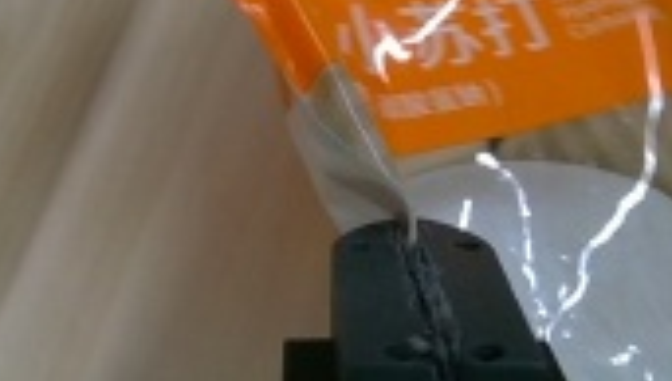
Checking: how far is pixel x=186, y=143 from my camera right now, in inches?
Around 6.9 in
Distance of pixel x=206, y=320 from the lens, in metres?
Around 0.156 m
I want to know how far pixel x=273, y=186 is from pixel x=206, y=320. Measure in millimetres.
Around 32 mm
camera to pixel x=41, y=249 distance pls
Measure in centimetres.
Around 15.7 cm
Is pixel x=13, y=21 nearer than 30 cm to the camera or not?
Yep
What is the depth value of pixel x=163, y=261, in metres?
Around 0.161 m
